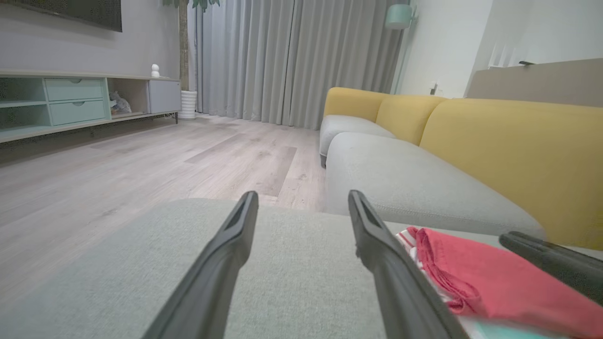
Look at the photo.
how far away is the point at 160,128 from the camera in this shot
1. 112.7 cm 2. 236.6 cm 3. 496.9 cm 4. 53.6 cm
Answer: 2
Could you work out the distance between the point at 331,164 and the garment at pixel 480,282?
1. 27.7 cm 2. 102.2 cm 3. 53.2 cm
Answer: 2
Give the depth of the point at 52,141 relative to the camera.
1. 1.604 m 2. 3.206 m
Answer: 1
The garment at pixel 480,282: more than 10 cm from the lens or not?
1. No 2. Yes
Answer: 2
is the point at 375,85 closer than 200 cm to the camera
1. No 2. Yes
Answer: 1
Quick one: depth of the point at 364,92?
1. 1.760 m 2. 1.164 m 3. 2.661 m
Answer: 3
